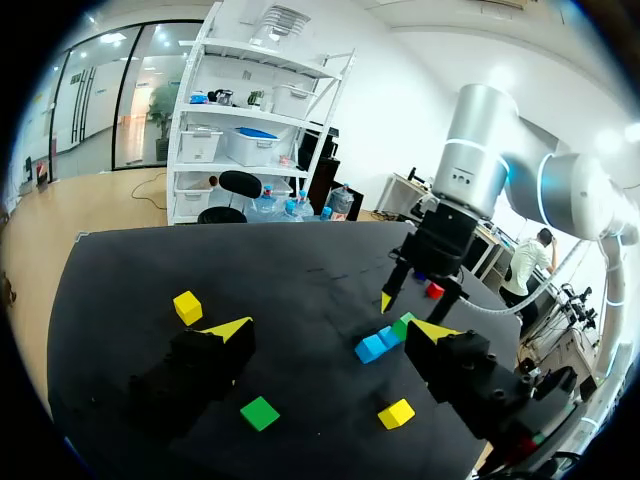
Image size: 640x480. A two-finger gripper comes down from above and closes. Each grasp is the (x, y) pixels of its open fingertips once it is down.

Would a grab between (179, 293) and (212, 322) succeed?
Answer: Yes

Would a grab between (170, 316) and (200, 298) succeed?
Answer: Yes

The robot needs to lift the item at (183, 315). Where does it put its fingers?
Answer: [[166, 320], [210, 303]]

